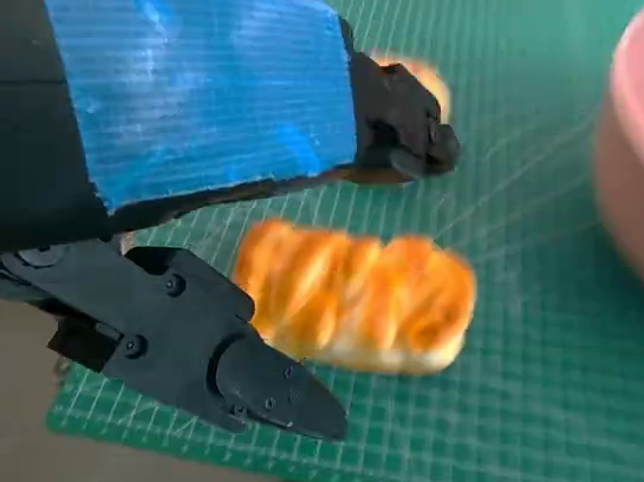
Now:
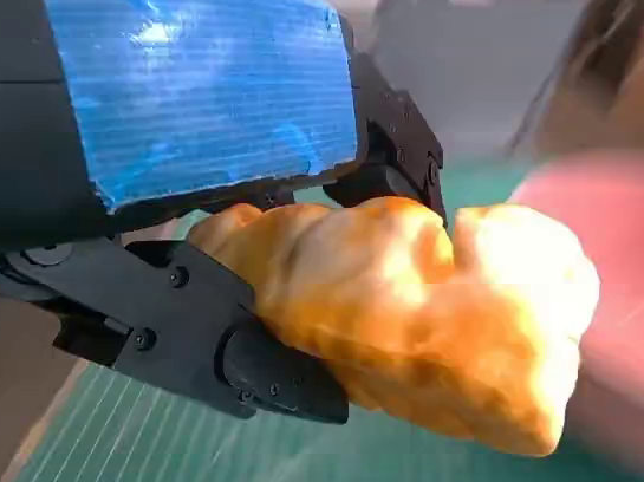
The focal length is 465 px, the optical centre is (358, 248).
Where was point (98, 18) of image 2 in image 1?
on the gripper
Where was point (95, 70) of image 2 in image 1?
on the gripper
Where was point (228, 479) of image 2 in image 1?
hidden
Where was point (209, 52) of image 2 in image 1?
moved
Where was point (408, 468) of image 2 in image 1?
[496, 295]
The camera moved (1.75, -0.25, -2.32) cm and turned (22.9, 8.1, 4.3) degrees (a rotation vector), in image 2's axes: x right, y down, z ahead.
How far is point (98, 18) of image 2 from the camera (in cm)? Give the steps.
In image 1: it moves with the camera, so can't triangulate
Estimated depth ≈ 5.3 cm
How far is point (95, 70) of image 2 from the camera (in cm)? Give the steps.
In image 1: it moves with the camera, so can't triangulate
Estimated depth ≈ 5.4 cm
